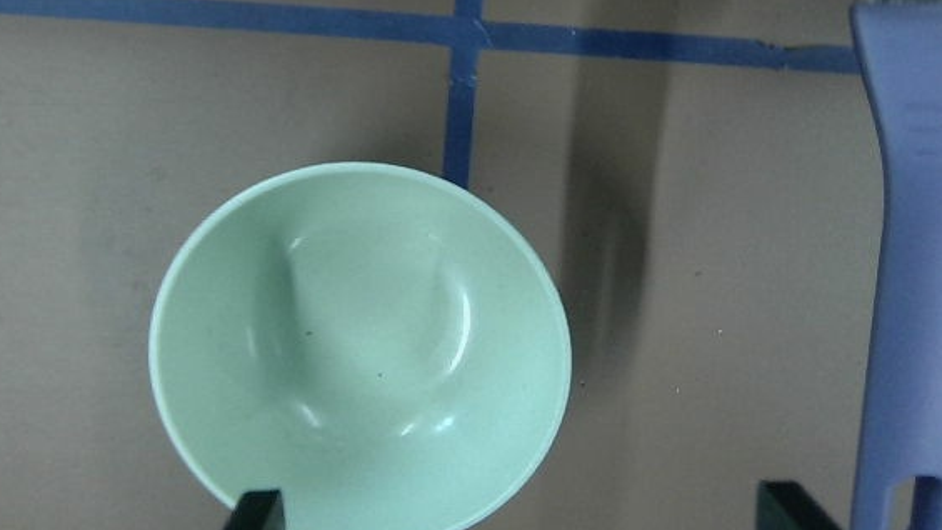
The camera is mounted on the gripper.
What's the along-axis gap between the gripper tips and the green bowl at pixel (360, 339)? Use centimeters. 13.9 centimeters.
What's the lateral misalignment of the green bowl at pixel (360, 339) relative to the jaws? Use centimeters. Left: 5.0 centimeters.
